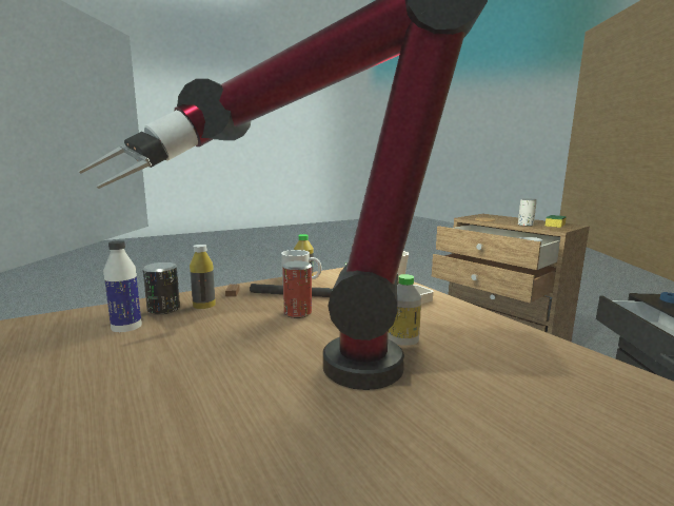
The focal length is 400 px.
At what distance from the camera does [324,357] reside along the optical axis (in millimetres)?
675

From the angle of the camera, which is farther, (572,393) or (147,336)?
(147,336)

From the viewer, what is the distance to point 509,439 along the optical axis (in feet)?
1.736

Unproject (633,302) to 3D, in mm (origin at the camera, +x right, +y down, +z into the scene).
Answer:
(1060, 175, 1422)

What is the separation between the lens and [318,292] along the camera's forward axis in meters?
1.051

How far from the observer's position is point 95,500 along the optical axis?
16.87 inches

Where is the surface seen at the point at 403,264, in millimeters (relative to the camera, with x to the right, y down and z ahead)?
(201, 33, 1194)

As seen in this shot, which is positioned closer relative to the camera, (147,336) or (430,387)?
(430,387)

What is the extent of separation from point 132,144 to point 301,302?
1.520 feet

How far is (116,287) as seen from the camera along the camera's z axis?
0.816 meters

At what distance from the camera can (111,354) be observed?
743mm

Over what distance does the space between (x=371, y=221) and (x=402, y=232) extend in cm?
5.2

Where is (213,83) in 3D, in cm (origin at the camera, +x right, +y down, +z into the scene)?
(-23.0, -31.5, 74.0)

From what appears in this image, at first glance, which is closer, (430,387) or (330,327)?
(430,387)

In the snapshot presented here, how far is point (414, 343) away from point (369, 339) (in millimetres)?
205

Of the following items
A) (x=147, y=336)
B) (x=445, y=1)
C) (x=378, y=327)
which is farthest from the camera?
(x=147, y=336)

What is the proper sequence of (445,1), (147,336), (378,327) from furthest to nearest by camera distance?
(147,336) → (378,327) → (445,1)

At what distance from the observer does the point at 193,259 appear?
3.136ft

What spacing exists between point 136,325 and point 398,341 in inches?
21.95

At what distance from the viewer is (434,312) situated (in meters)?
0.965

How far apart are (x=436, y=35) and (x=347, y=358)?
19.69 inches

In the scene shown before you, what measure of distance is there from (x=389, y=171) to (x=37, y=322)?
0.848m

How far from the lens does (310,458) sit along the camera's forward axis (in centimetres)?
49.2
